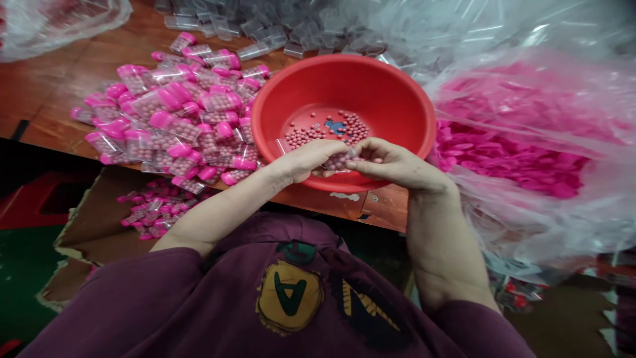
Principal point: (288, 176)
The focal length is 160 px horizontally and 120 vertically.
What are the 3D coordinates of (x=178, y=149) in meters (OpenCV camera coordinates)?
(-0.199, -0.065, 0.283)

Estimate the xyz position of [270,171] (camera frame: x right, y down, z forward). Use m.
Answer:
(-0.024, -0.009, 0.210)

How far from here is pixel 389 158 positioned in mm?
223

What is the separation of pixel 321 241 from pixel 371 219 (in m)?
0.14

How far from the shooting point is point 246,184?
226mm

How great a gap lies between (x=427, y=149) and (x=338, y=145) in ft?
0.64

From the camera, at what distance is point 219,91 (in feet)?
1.03

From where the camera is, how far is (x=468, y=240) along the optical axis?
220mm

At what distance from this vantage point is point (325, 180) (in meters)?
0.27

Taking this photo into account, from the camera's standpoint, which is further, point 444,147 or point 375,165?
point 444,147

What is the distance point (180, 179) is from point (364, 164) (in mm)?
371

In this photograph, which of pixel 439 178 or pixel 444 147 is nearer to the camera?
pixel 439 178

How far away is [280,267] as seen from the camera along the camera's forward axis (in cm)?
21.1

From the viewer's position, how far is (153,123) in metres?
0.25

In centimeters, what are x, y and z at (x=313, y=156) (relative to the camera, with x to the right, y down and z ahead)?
(3.2, -3.4, 20.1)

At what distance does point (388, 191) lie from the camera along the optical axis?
394mm

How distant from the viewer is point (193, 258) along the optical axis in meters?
0.20

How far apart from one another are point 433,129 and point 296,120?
276 millimetres

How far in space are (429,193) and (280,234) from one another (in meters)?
0.29

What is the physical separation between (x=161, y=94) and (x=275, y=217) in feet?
1.29
